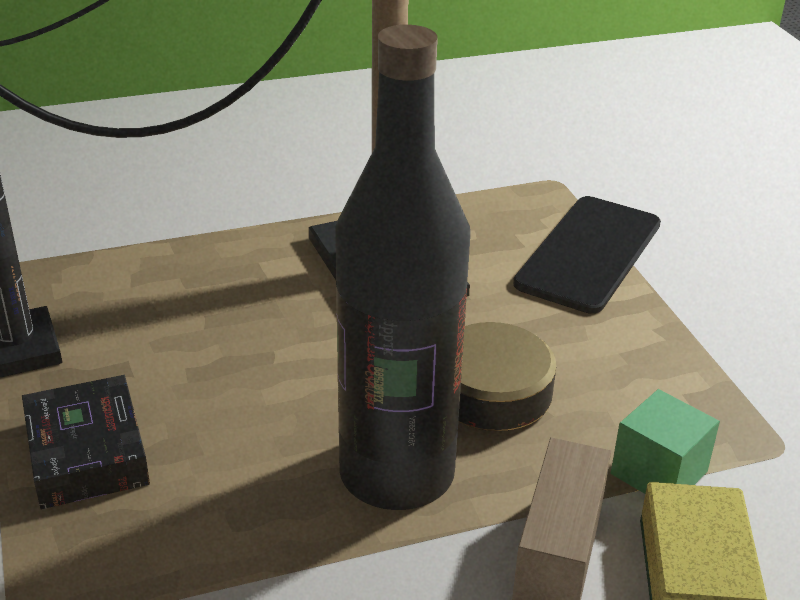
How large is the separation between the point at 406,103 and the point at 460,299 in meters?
0.125

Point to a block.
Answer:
(664, 443)

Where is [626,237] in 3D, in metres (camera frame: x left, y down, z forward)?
(-0.190, -0.053, 0.976)

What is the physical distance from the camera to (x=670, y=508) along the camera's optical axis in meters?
0.691

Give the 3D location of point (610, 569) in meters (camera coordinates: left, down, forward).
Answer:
(-0.126, 0.162, 0.696)

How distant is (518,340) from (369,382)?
0.175 meters

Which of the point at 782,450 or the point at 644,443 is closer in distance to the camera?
the point at 644,443

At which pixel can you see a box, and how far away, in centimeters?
[84, 441], 73.8 centimeters

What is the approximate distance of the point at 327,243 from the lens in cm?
94.7

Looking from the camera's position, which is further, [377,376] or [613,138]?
[613,138]

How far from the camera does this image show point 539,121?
1160 millimetres

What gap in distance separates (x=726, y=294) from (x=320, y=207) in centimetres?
35.2

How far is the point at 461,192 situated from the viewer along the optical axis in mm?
1046

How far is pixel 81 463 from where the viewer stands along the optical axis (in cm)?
72.2

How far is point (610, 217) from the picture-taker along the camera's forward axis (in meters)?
1.001

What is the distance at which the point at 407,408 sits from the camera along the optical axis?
2.235ft

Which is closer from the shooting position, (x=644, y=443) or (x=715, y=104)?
(x=644, y=443)

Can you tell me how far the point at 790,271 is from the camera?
95.5 centimetres

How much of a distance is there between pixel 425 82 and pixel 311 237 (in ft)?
1.296
